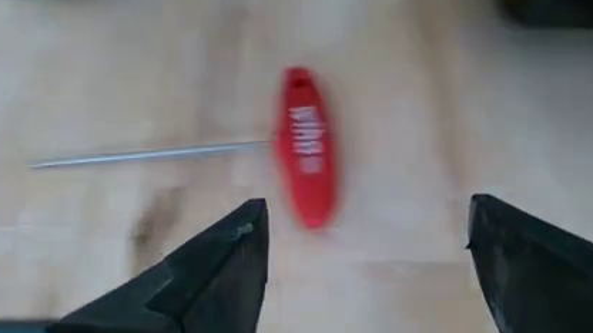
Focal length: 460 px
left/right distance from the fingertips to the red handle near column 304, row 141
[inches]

left: 0.7

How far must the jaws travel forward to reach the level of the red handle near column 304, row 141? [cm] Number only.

8.6

